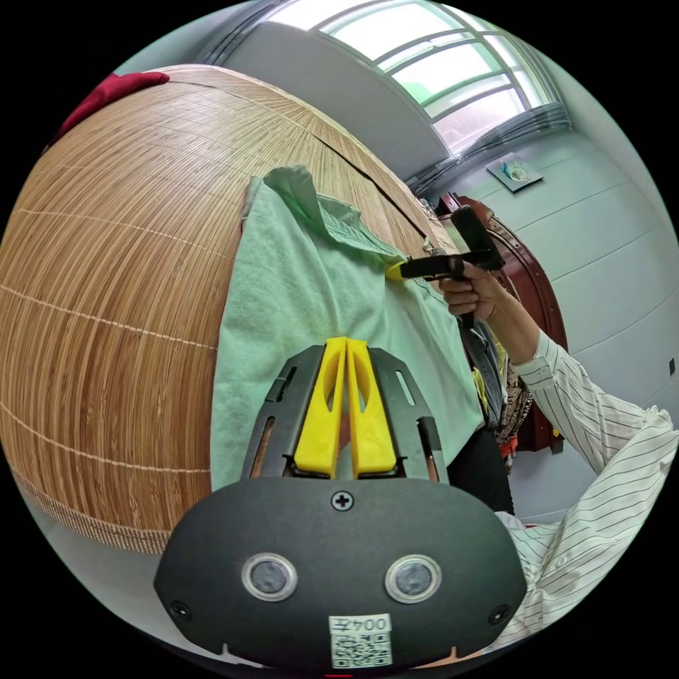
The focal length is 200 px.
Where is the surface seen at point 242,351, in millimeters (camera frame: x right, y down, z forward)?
(-55, 3, 101)

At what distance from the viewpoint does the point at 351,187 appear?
34.8 cm

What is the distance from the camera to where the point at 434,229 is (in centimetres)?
117.8

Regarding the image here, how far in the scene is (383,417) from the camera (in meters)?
0.076

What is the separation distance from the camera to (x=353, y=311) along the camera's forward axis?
0.192 m

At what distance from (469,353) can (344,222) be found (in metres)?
0.512

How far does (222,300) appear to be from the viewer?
107mm

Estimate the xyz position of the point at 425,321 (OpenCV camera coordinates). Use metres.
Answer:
(0.143, -0.044, 0.324)

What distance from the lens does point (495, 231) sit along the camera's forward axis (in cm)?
120.7

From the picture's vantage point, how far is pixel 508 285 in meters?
1.046

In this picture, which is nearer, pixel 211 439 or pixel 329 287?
pixel 211 439

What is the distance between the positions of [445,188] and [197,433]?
264.8 cm

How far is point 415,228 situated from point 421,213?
58.2 cm

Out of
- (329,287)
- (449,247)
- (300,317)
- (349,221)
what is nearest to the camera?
(300,317)

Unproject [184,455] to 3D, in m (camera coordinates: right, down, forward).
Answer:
(-0.073, 0.050, 0.067)

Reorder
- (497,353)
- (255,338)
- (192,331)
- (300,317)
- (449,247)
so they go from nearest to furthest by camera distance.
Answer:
1. (192,331)
2. (255,338)
3. (300,317)
4. (497,353)
5. (449,247)

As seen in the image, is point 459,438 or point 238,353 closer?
point 238,353

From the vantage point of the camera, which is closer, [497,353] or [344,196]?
[344,196]

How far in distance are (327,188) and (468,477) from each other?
642 millimetres

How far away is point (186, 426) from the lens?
7.2cm

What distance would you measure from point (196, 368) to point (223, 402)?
0.023 m

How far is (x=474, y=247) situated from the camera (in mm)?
228

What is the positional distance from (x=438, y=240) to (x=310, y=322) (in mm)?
1341
